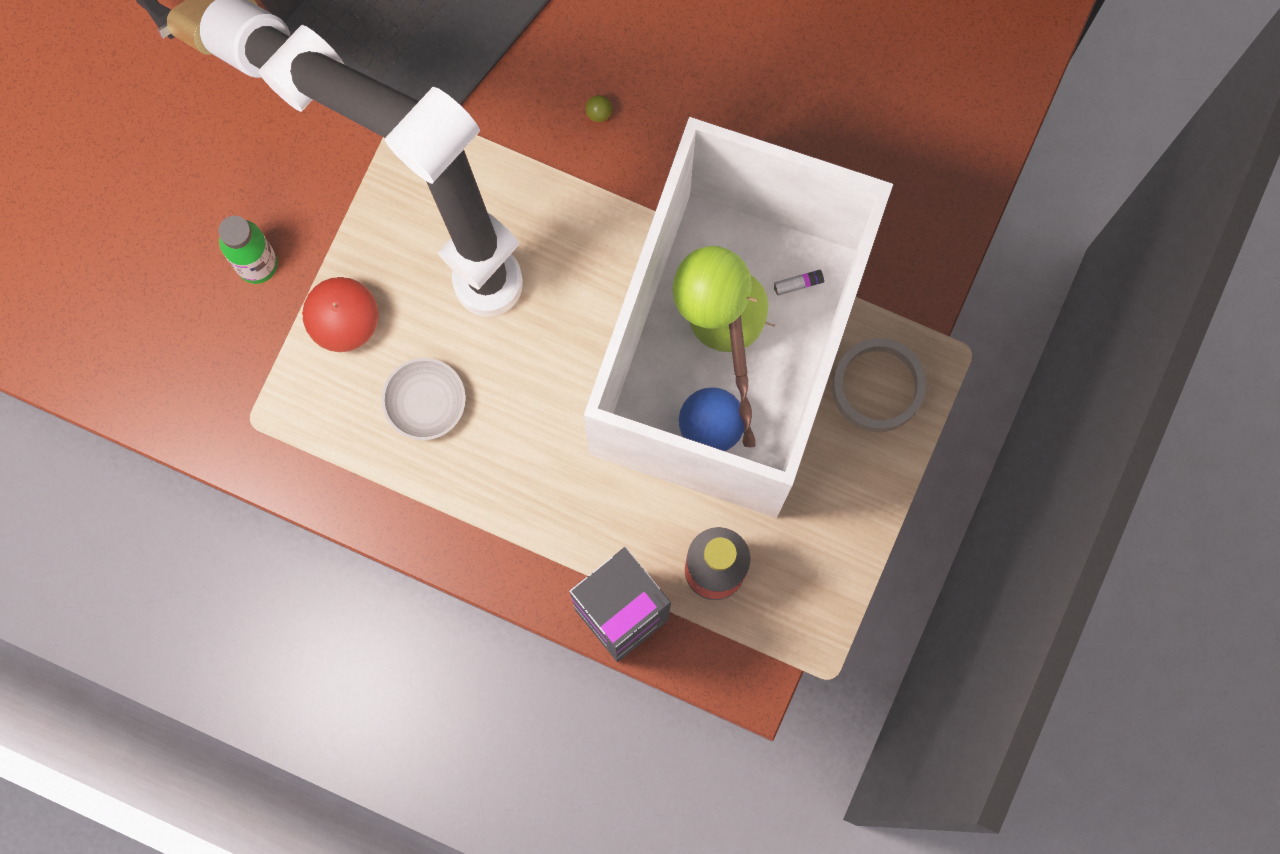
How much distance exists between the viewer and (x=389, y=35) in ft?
7.35

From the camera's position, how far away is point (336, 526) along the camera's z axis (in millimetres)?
2164

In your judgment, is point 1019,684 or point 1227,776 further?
point 1227,776

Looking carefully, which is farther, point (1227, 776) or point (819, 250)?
point (1227, 776)

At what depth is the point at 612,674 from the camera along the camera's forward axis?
3018mm

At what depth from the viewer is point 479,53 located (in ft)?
7.34

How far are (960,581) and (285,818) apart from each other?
105.8cm

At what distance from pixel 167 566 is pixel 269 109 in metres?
1.00

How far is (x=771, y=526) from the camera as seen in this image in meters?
2.16

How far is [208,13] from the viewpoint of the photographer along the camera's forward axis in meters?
2.04

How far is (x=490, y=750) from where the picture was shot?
299.9 cm

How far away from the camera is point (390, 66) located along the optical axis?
223.4 cm

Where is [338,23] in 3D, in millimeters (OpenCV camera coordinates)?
(-315, -421, 2241)

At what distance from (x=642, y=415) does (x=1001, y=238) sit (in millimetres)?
1119

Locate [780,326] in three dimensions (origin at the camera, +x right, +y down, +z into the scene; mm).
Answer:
(144, -103, 2195)

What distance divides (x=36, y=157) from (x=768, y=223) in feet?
2.50

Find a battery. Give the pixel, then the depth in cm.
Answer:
(798, 282), 218.9 cm
